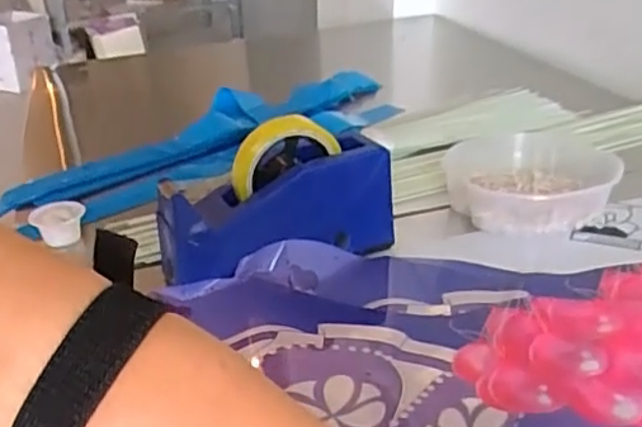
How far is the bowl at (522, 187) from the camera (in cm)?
71.0
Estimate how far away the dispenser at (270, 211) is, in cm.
60.7
